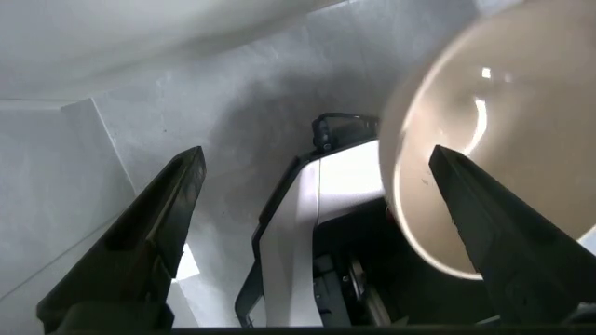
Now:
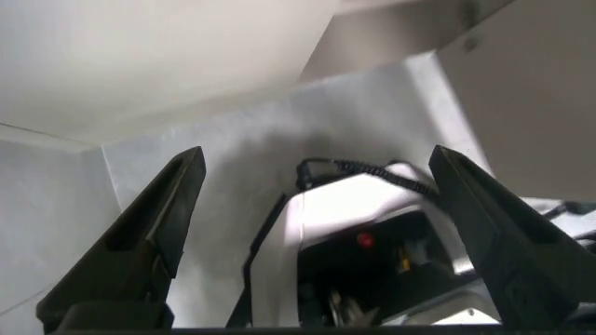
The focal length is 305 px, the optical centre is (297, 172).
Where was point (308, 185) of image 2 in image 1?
[326, 147]
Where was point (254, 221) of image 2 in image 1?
[269, 175]
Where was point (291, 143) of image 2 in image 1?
[309, 84]
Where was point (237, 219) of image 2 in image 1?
[251, 173]
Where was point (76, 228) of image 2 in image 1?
[64, 199]
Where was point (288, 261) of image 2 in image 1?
[302, 234]
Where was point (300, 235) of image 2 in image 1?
[316, 207]
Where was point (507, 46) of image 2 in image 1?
out of view
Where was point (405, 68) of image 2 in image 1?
out of view
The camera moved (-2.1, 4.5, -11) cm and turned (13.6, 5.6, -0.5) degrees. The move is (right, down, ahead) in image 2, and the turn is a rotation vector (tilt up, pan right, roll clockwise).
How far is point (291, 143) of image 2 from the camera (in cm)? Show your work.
In image 1: (309, 84)
Lens distortion: small
With the camera's turn undone = (309, 84) rotated by (-13.6, -5.6, 0.5) degrees = (280, 159)
Disparity in y = 159 - 143 = 16 px
Pixels from centre = 159 - 172 = -13 px
Depth = (focal length * move down - pixels from centre * move ahead) / disparity = (305 * 4.5 - (-13) * (-11)) / 16 = (1372.5 - 143) / 16 = 1229.5 / 16 = 76.8 cm
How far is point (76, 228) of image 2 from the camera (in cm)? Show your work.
In image 1: (64, 199)
Lens distortion: small
With the camera's turn undone = (64, 199) rotated by (-13.6, -5.6, 0.5) degrees = (-3, 279)
Disparity in x = -3 - 76 = -79 px
Pixels from centre = -3 - 297 = -300 px
Depth = (focal length * move right - pixels from centre * move ahead) / disparity = (305 * (-2.1) - (-300) * (-11)) / (-79) = (-640.5 - 3300) / (-79) = -3940.5 / (-79) = 49.9 cm
